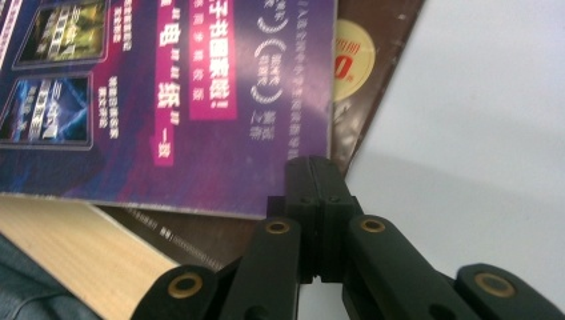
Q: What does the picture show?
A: A black robot gripper is over a purple printed item stacked on a dark brown one on a white surface.
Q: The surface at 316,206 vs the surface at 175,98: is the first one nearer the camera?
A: Yes.
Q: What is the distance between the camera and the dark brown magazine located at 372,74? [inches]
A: Approx. 5 inches.
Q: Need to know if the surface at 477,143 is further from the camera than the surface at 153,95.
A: No.
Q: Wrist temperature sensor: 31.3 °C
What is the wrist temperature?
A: 31.3 °C
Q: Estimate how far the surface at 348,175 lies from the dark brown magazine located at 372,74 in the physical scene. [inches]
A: Approx. 2 inches.
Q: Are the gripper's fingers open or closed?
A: Closed
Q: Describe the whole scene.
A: A purple printed item with Chinese text lies on top of a dark brown one with a round yellow sticker, on a white surface. A black gripper with brass-coloured joints reaches in from the bottom. Light wood and some dark blue fabric show at the lower left.
